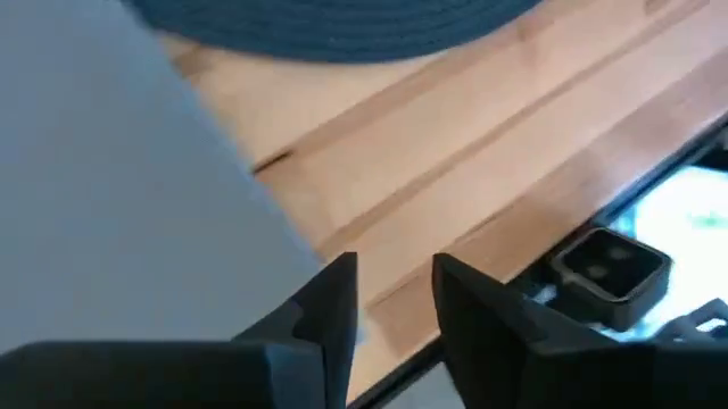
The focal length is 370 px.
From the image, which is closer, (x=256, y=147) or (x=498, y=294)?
(x=498, y=294)

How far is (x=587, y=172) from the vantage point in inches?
8.67

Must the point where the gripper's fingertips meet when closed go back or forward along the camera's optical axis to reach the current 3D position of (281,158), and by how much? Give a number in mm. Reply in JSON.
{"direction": "forward", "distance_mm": 36}

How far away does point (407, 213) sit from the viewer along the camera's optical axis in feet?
0.581

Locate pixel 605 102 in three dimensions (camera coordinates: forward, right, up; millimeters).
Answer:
(208, 136, 60)

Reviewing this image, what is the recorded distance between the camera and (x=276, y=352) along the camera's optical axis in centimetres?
3.4

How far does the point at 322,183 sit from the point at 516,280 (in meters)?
0.140

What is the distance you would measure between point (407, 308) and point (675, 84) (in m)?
0.217

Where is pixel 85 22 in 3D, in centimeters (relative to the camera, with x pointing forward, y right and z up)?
(10.9, -8.4, 5.6)

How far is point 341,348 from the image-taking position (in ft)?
0.217

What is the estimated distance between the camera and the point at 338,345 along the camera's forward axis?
0.208 ft

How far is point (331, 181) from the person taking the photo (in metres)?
0.157

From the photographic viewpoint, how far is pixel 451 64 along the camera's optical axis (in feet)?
0.530

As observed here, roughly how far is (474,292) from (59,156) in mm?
132

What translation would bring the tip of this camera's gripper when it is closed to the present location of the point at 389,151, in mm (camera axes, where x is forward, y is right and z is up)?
(54, 0, 44)

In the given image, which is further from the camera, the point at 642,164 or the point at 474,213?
the point at 642,164

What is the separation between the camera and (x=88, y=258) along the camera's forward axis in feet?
0.420

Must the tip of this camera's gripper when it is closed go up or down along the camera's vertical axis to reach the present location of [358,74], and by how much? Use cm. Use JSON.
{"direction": "up", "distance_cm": 7.2}

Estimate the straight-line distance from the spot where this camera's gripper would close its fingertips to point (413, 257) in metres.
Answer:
0.079

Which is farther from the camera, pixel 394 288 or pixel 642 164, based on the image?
pixel 642 164

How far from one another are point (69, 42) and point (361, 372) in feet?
0.606

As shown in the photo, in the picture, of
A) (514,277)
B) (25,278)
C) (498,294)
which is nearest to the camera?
(498,294)

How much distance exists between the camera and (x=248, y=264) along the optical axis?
15.3cm

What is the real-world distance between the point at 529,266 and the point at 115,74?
22.4cm

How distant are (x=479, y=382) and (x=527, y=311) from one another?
18 mm

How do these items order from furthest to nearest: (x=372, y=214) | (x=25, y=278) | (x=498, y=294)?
1. (x=372, y=214)
2. (x=25, y=278)
3. (x=498, y=294)

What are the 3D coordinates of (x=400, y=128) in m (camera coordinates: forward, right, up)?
(0.162, 0.015, 0.035)
